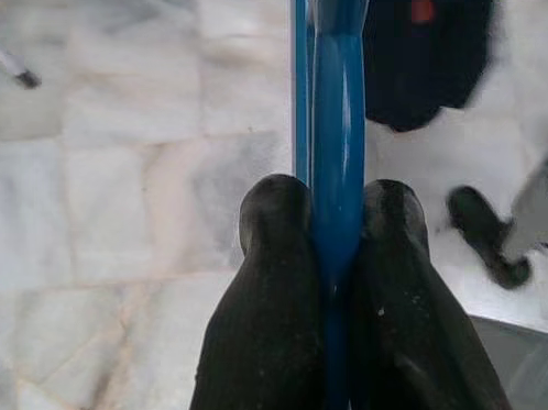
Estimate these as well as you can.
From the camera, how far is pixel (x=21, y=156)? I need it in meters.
0.842m.
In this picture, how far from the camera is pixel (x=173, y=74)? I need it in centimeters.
85.0cm.
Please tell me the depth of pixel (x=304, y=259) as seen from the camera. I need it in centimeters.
7.2cm.
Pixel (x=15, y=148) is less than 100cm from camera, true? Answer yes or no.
Yes.
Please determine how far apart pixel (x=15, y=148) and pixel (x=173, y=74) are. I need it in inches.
13.0in.
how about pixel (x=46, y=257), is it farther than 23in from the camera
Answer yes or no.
Yes.
